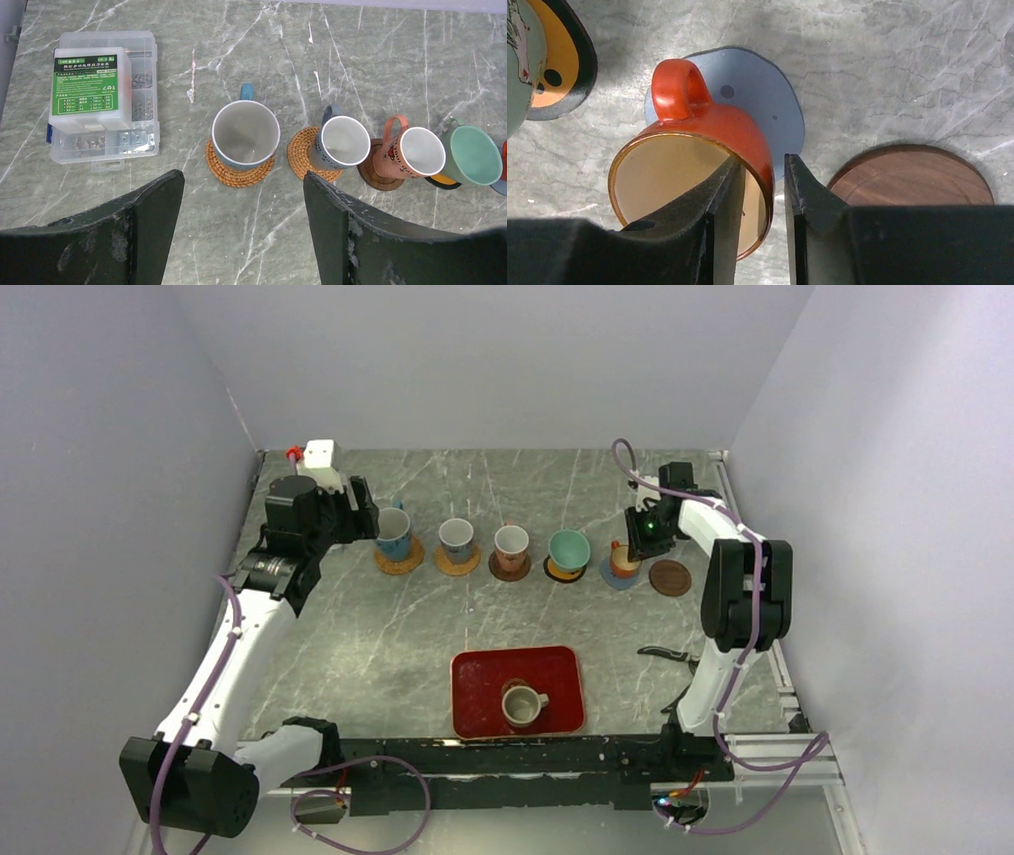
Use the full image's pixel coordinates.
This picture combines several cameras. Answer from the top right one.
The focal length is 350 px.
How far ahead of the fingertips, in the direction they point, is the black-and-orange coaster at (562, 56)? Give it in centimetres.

5.3

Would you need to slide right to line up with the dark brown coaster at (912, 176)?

Yes

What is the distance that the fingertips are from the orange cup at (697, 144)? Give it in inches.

1.3

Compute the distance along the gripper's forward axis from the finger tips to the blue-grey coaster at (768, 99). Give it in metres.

0.035

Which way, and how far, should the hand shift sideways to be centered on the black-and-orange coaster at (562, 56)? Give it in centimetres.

10.4 to the left

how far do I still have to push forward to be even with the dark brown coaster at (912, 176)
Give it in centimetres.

0.8

